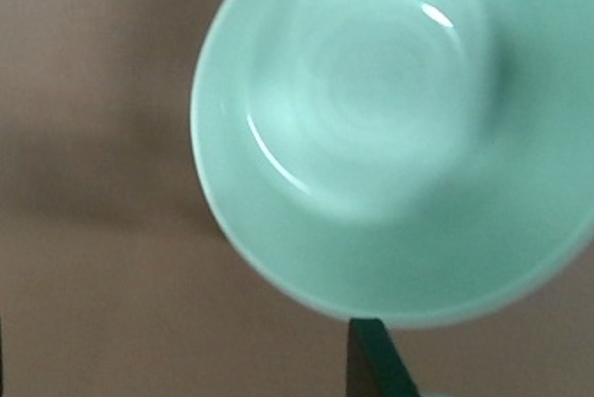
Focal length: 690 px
lateral gap from the jaws to the bowl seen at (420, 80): 75 millimetres right
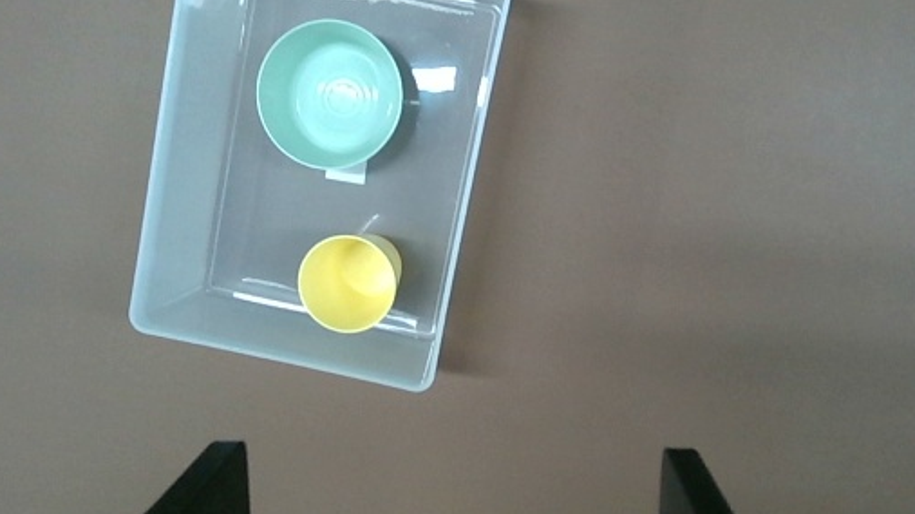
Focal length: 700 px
lateral gap from the jaws to the cup seen at (348, 276): 116 millimetres left
